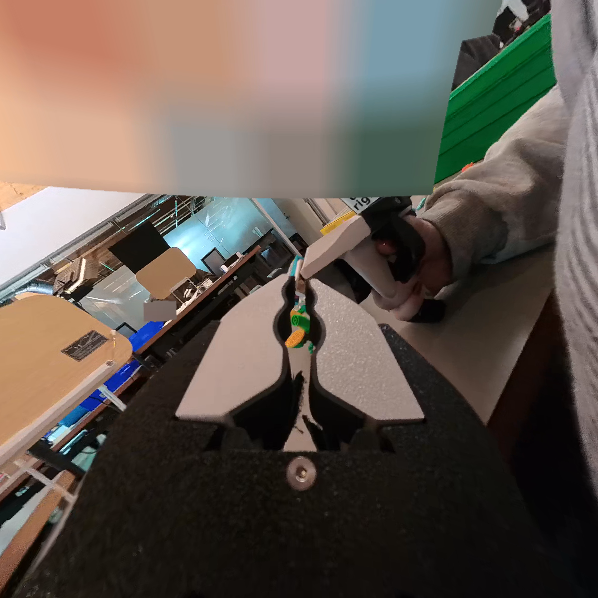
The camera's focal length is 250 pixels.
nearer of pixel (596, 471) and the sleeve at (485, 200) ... pixel (596, 471)
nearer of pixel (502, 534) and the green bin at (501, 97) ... pixel (502, 534)
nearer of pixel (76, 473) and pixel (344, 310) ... pixel (344, 310)
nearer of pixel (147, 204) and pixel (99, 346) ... pixel (99, 346)
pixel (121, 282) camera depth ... 143.0 in
